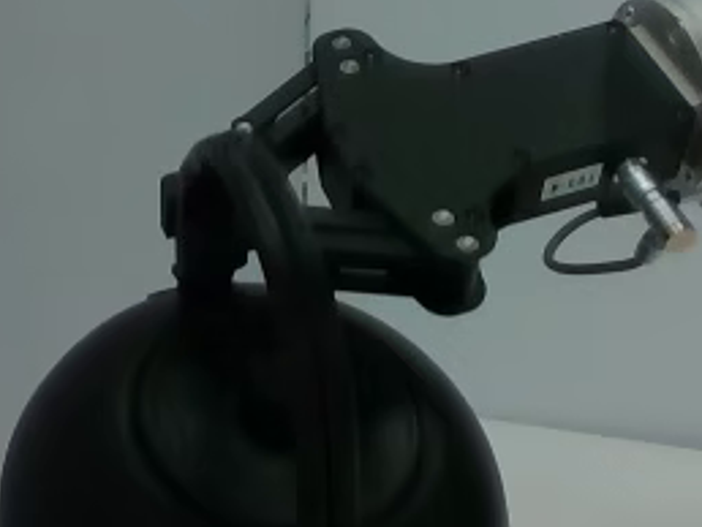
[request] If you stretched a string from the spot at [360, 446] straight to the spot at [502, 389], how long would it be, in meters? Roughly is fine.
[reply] 0.57
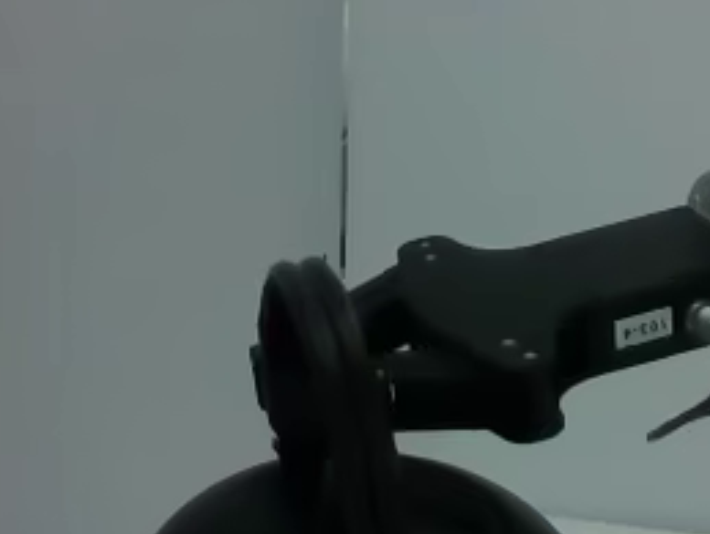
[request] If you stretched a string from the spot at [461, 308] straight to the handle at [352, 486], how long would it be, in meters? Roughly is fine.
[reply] 0.09
